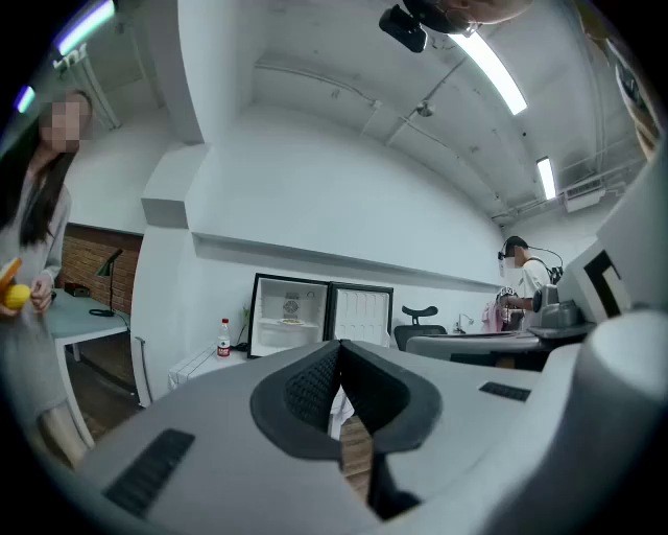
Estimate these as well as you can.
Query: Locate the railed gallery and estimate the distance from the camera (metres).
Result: not found
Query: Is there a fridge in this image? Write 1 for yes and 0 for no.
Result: 1
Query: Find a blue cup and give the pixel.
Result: no blue cup in view
